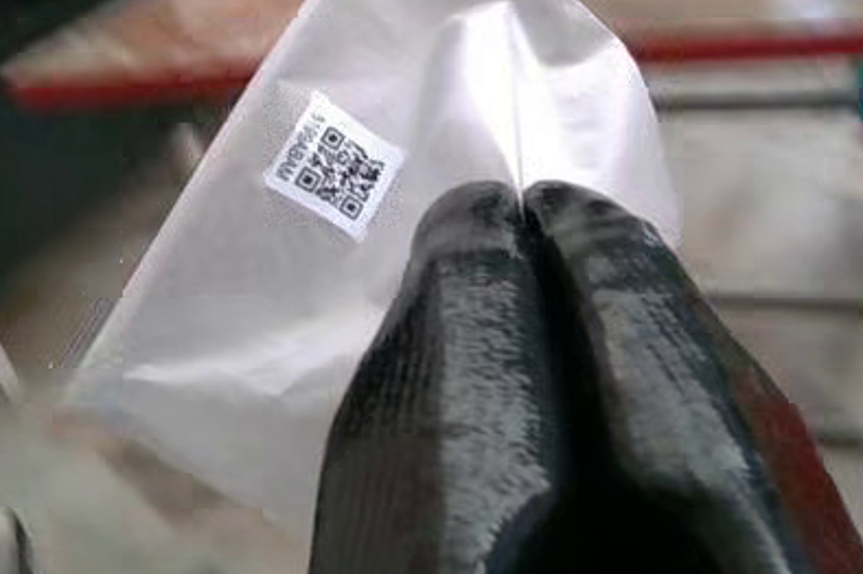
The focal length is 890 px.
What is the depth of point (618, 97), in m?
0.130
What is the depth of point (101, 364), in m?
0.097
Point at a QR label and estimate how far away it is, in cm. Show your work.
Location: (336, 165)
Edges: (287, 136), (383, 194)
Span in pixels = sqrt((383 - 287)**2 + (194 - 136)**2) = 112 px
Physical span ~ 1.4 cm
Depth = focal length * physical span / span in pixels = 890 * 1.4 / 112 = 11.1 cm
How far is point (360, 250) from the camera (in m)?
0.111
